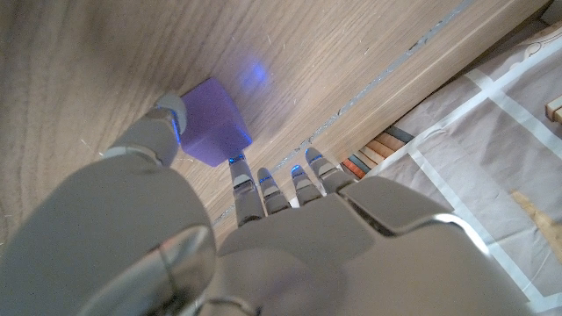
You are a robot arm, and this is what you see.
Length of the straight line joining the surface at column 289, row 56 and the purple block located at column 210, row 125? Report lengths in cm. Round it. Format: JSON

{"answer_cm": 9}

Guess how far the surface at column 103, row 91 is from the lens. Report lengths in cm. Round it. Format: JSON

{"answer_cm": 12}

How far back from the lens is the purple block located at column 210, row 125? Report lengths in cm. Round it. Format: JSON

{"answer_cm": 13}

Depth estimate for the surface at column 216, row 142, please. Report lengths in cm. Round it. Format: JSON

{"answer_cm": 14}

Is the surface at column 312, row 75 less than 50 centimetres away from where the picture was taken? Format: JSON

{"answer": true}

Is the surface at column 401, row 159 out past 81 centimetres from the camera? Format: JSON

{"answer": false}

